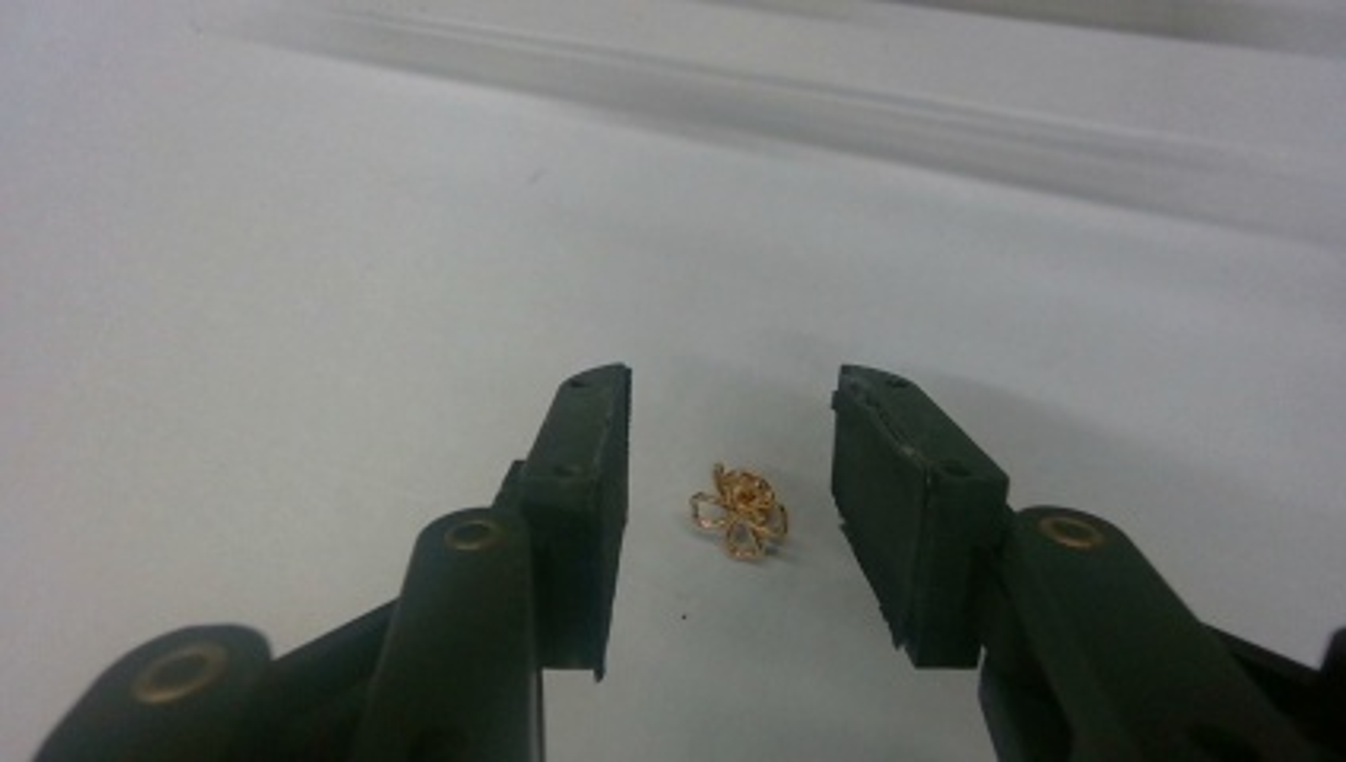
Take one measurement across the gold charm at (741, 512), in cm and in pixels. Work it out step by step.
Real span ≈ 1.5 cm
Edge pixels: (715, 488), (774, 542)
Span in pixels = √((774 - 715)² + (542 - 488)²) = 80 px
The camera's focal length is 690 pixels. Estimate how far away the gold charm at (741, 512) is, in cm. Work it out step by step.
Distance from the camera = focal length · real span / span in pixels = 690 · 1.5 / 80 = 12.9 cm
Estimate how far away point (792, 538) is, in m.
0.13
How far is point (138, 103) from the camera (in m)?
0.19
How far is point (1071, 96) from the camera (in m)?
0.14
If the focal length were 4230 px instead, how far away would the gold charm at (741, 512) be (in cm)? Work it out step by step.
Distance from the camera = focal length · real span / span in pixels = 4230 · 1.5 / 80 = 79.3 cm
